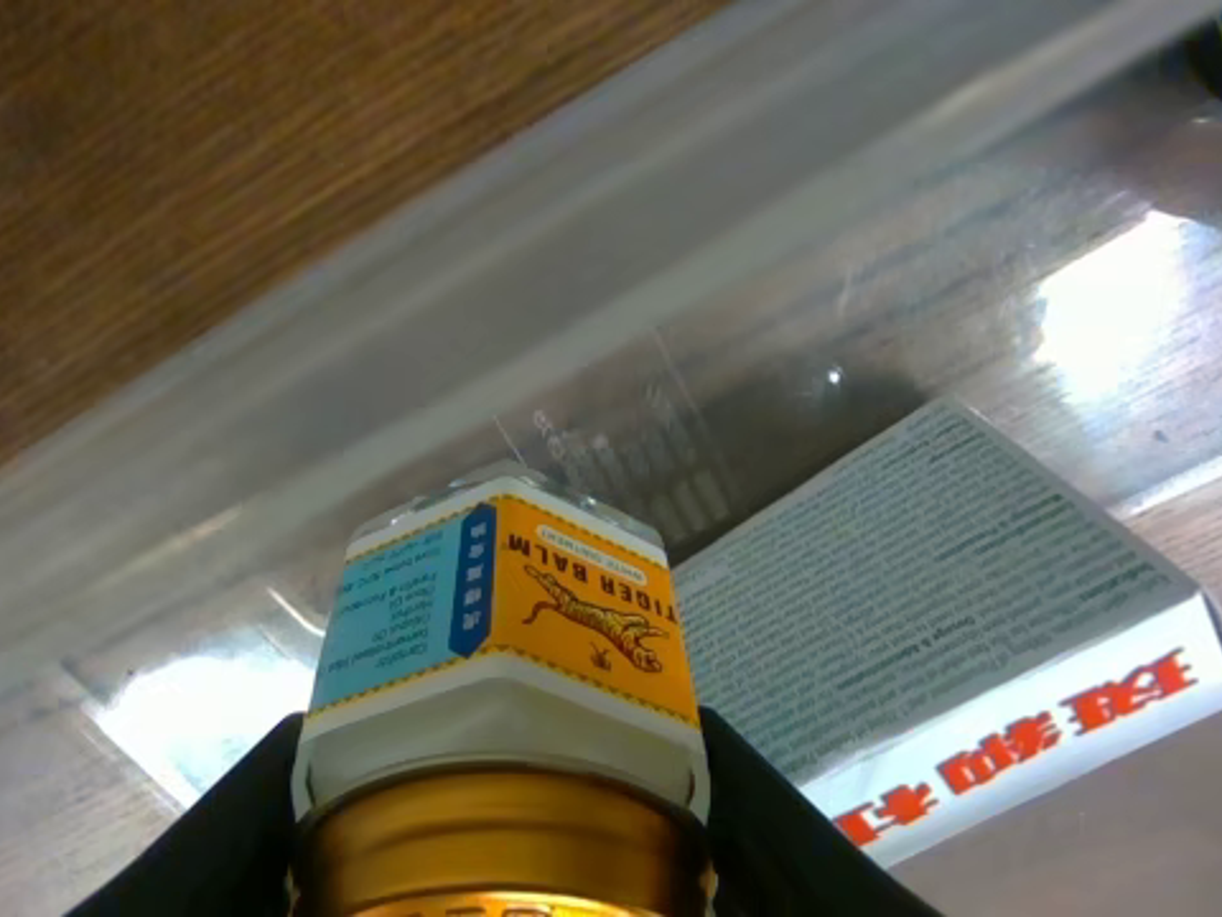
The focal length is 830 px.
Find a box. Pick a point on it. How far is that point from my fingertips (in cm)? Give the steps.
Where the fingertips would meet: pixel (501, 754), depth ≈ 9.5 cm
Box: pixel (950, 640), depth ≈ 10.3 cm
Ahead = object depth - fingertip depth = 10.3 - 9.5 = 0.8 cm
Right of the fingertips ≈ 5.6 cm
Down from the fingertips ≈ -1.1 cm
Straight-line distance = sqrt(ahead^2 + right^2 + down^2) = sqrt(0.8^2 + 5.6^2 + (-1.1)^2) = 5.8 cm
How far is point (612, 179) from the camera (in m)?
0.121
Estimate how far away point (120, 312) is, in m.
0.127
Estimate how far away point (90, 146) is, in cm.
11.7
